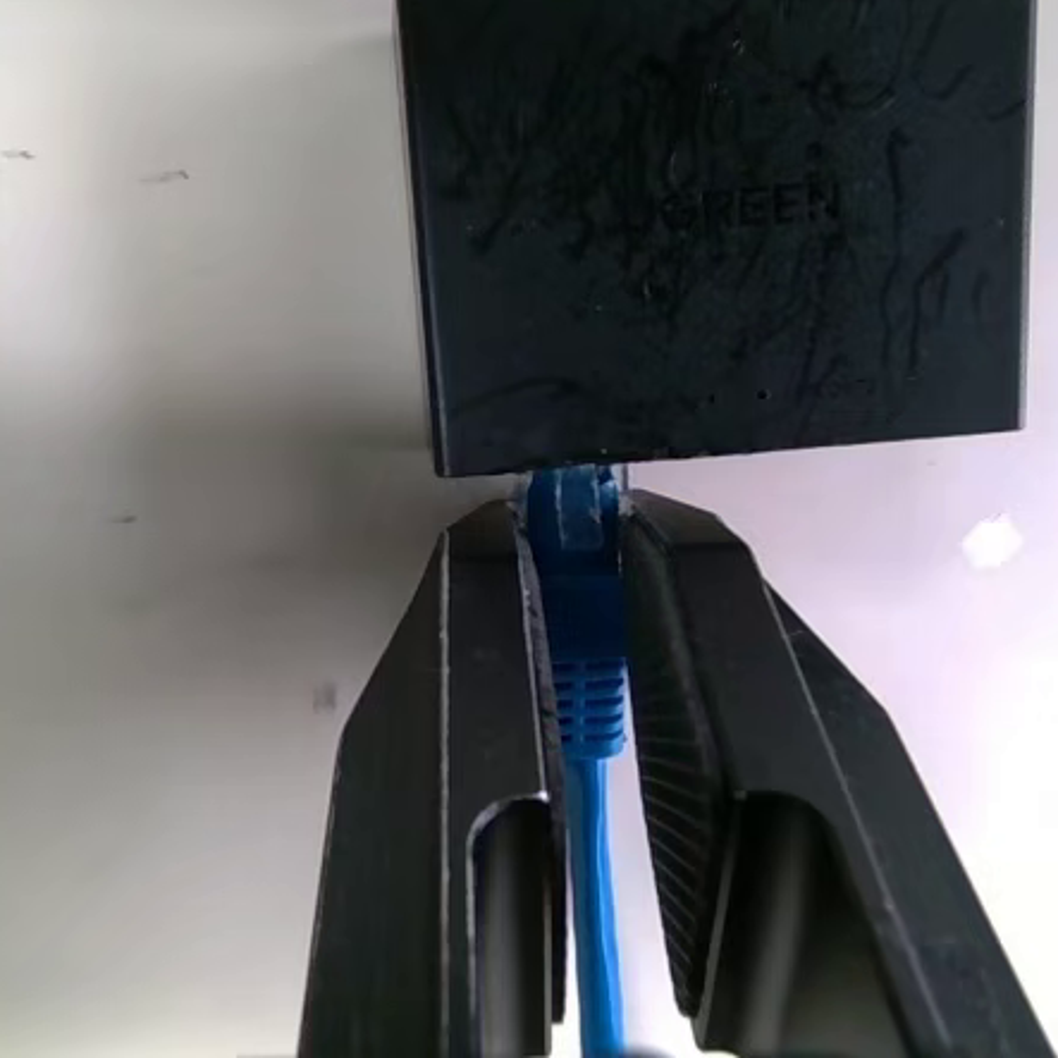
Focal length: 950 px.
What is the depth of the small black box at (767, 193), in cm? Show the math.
Physical size: about 4.7 cm
Endpoints: (415, 219), (1029, 175)
Size in the image = sqrt((1029 - 415)^2 + (219 - 175)^2) = 616 px
Distance from the camera = focal length * physical size / size in the image = 950 * 4.7 / 616 = 7.2 cm
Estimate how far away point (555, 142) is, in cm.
6.9
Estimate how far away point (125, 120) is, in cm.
9.2
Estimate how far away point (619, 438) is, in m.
0.075
